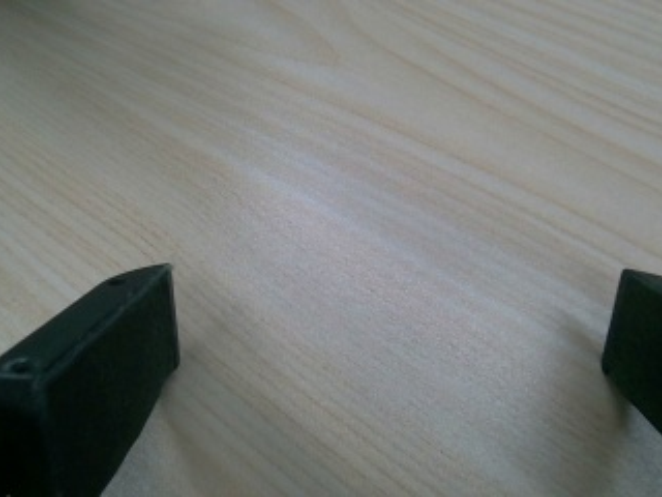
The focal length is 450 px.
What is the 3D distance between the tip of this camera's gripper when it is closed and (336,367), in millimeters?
27

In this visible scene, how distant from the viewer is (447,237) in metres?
0.111

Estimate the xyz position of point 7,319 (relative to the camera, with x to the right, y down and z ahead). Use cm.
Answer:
(-7.4, 1.6, 10.5)

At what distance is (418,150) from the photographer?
12.4 centimetres

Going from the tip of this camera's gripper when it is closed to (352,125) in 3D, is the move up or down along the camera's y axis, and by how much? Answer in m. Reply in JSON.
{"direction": "up", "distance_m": 0.042}

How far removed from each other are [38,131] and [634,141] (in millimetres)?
169

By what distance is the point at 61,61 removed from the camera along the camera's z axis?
14.4 centimetres

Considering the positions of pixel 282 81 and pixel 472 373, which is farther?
pixel 282 81

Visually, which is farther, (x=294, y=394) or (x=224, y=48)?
(x=224, y=48)

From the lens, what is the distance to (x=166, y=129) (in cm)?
13.0

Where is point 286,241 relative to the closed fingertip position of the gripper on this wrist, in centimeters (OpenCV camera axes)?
(-2.3, -0.8, 0.0)

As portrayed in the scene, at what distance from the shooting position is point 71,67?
0.469ft

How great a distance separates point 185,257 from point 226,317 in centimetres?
1.9

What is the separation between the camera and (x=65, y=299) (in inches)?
4.21

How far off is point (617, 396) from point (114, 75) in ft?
0.526

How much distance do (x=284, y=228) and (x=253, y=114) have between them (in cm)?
4.0

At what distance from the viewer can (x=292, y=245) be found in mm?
111

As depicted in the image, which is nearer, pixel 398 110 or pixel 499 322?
pixel 499 322

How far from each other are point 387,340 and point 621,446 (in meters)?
0.051

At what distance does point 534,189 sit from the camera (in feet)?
0.382

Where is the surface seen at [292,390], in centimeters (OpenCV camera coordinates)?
(-0.8, 3.0, 9.5)

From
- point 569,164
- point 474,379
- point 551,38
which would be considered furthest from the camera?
point 551,38

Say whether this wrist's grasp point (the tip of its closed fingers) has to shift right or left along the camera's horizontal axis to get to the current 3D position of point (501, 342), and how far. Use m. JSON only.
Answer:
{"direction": "right", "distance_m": 0.025}

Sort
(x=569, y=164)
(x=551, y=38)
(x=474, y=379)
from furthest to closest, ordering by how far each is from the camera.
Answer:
(x=551, y=38)
(x=569, y=164)
(x=474, y=379)

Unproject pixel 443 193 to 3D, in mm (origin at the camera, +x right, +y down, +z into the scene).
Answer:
(30, -14, 117)

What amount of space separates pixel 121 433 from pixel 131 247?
0.056 m

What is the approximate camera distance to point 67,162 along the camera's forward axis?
0.126m
